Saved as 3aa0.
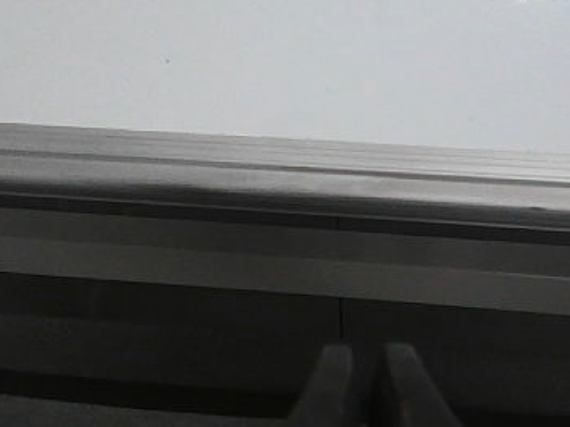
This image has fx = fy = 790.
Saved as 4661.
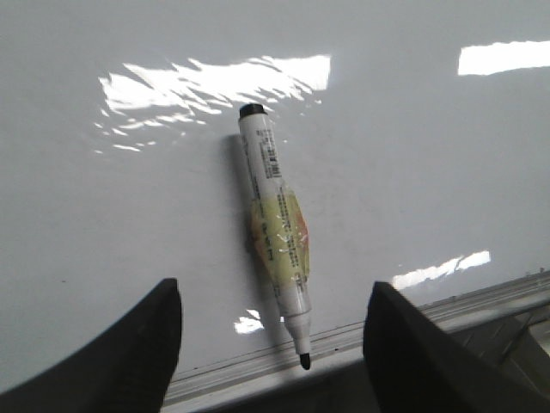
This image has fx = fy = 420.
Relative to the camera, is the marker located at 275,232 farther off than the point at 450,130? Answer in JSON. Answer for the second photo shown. {"value": false}
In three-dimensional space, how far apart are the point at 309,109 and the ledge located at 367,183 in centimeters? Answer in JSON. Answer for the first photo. {"value_cm": 3.0}
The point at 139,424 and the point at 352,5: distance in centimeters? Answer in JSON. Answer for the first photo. {"value_cm": 22.6}
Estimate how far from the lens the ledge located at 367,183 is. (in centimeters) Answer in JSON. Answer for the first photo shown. {"value_cm": 23.6}
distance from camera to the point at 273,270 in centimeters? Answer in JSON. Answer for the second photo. {"value_cm": 20.3}
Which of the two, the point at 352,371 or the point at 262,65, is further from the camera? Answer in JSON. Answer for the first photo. {"value": "point at 262,65"}
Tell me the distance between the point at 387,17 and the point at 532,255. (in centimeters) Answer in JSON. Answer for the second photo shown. {"value_cm": 17.6}
